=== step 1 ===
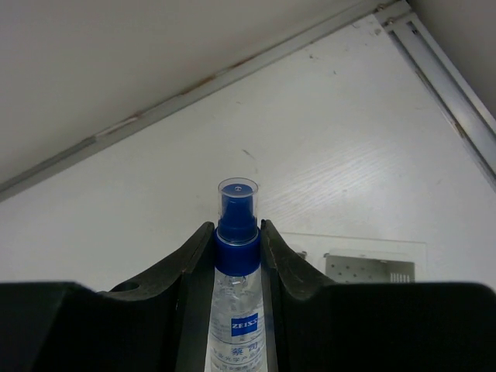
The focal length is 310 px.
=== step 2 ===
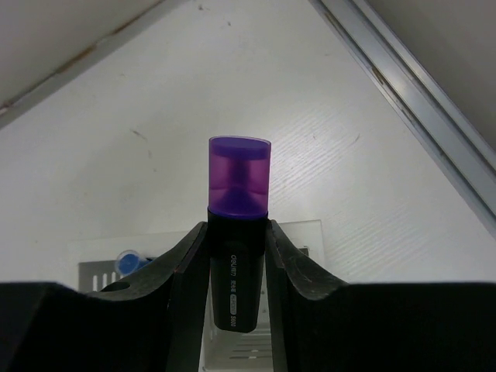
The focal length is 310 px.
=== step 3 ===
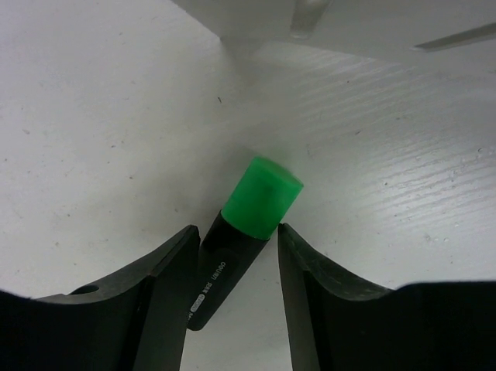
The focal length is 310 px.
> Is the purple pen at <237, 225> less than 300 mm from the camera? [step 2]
yes
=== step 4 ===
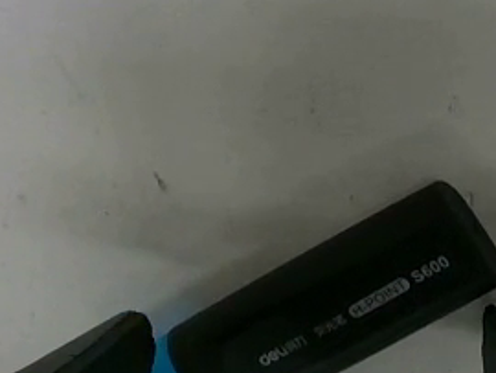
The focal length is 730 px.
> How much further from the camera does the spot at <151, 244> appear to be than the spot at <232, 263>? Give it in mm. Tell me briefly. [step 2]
Something like 75 mm.
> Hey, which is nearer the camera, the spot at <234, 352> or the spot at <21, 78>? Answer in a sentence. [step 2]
It's the spot at <234, 352>.
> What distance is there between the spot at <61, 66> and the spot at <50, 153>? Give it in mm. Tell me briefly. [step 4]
Looks like 21 mm.
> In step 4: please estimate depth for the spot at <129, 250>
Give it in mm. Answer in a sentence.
It's 176 mm away.
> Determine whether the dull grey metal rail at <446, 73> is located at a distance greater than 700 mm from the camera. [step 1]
no
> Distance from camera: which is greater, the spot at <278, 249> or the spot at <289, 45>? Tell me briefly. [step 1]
The spot at <289, 45>.
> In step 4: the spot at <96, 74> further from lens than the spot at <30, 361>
no
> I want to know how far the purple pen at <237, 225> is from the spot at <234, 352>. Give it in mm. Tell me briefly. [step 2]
Straight line: 135 mm.
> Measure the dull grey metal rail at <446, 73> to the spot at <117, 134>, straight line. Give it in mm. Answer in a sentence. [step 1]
They're about 509 mm apart.
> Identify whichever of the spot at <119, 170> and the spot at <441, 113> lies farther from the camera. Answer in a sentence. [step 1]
The spot at <119, 170> is farther.
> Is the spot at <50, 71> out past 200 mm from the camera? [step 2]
yes
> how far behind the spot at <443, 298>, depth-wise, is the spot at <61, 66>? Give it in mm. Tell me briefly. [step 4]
Approximately 29 mm.
